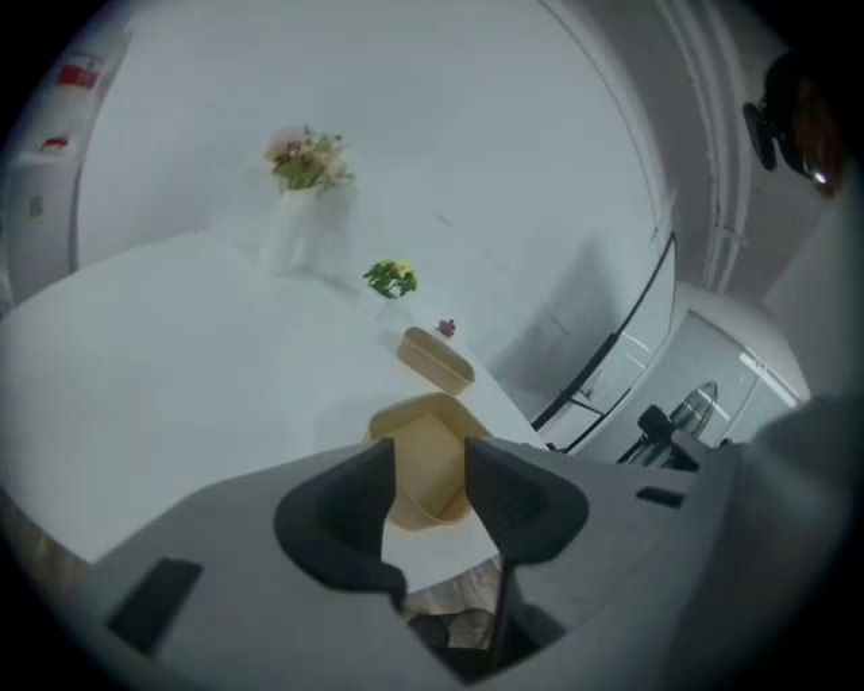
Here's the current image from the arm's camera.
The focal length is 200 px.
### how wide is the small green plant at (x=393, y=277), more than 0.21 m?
No.

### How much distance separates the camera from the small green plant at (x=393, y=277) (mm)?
428 mm.

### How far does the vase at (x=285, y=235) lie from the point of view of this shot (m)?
0.33 m.

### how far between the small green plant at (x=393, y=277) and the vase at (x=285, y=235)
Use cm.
25 cm.

